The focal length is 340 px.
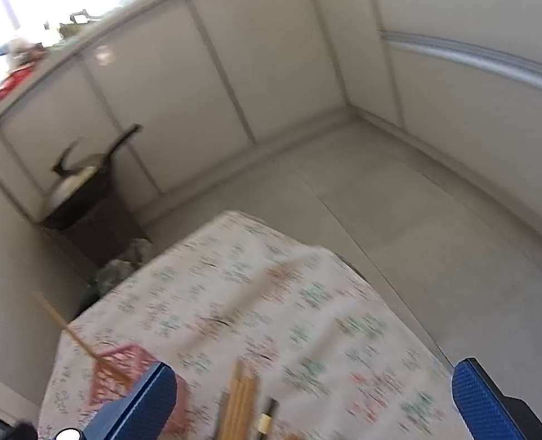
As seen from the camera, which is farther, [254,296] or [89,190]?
[89,190]

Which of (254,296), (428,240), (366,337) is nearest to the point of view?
(366,337)

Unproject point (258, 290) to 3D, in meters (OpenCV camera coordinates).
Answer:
(-0.017, 0.094, 0.455)

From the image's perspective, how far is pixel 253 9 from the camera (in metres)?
1.02

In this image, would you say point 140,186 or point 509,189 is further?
point 140,186

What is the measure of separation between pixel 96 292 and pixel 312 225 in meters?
0.68

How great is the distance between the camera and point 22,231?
0.91m

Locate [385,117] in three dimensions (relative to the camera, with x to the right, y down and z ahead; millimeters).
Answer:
(365, -348, 1058)

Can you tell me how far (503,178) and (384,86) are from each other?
482 mm

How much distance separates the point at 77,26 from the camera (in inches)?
50.61

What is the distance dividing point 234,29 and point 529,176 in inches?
38.74

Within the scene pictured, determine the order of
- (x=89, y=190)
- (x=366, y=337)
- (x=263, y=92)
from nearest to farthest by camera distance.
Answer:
(x=366, y=337), (x=89, y=190), (x=263, y=92)

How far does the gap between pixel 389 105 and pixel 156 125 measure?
78.0cm

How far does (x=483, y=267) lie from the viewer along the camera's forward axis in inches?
24.51

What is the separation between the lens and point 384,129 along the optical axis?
1149mm

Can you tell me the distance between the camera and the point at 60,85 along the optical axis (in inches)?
37.38

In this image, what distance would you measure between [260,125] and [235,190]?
0.856ft

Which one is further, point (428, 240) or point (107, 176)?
point (107, 176)

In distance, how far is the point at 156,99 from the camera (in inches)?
43.04

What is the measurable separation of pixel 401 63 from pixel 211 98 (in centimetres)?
64.7

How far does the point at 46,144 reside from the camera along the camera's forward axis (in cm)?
102.4

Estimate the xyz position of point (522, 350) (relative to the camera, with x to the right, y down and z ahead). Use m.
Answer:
(0.443, 0.219, 0.455)

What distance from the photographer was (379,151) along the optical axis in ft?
3.64
